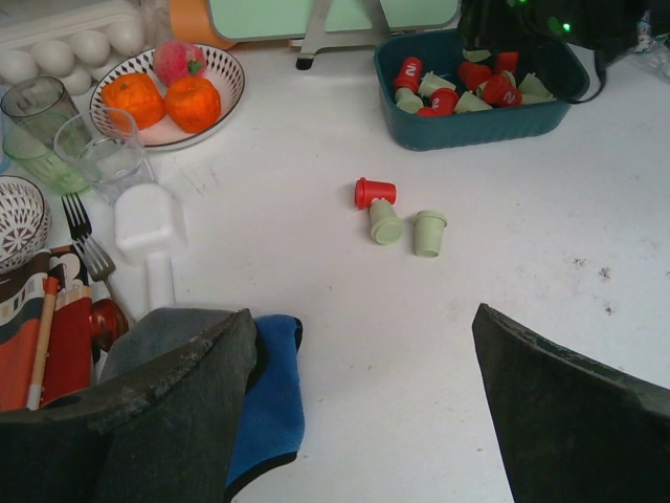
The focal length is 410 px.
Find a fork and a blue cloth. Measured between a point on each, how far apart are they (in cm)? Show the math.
Fork: pixel (98, 262), depth ≈ 45.2 cm
Blue cloth: pixel (270, 430), depth ≈ 32.4 cm
Difference in the image plane ≈ 24.8 cm
Depth difference = 45.2 − 32.4 = 12.8 cm
Straight-line distance = √(difference in the image plane² + depth difference²) = √(24.8² + 12.8²) = 27.9 cm
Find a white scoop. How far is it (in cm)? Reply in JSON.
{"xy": [150, 227], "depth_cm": 42.9}
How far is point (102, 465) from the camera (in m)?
0.063
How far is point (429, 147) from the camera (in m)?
0.502
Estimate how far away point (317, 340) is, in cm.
40.2
